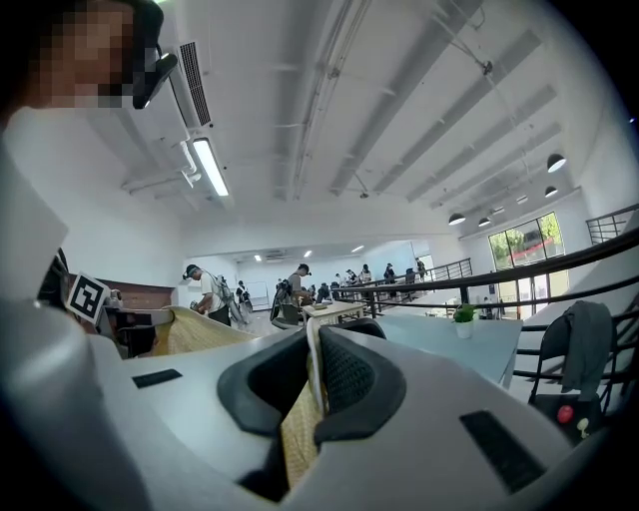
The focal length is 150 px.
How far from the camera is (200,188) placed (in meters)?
2.579

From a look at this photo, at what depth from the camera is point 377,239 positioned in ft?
14.088

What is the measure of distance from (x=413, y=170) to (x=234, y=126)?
13.777 ft

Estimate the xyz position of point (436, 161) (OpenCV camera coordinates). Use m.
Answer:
(3.118, -2.441, 3.022)

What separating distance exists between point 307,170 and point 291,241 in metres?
1.648

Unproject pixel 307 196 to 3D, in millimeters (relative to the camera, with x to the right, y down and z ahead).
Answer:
(-316, -1536, 3892)

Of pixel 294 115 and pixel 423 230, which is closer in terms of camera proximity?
pixel 294 115

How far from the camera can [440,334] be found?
72.2 centimetres

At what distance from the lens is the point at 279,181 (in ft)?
10.145

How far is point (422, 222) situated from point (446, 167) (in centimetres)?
207.1

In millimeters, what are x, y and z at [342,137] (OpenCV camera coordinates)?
(442, -2130, 2352)

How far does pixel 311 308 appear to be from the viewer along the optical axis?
2.644 meters

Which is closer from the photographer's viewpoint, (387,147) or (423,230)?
(387,147)

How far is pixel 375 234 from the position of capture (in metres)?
4.204

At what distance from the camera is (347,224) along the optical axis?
4064 mm

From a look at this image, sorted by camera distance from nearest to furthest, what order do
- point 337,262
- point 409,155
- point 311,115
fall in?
point 311,115
point 409,155
point 337,262

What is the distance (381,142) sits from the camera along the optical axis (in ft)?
8.352

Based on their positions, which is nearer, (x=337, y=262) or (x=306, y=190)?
(x=306, y=190)

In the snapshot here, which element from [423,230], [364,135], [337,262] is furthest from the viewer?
[337,262]

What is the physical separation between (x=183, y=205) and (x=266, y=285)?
12.867 feet

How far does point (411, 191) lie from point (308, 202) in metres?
3.628

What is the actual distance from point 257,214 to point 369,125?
310.2cm

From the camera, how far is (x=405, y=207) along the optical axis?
4.734m
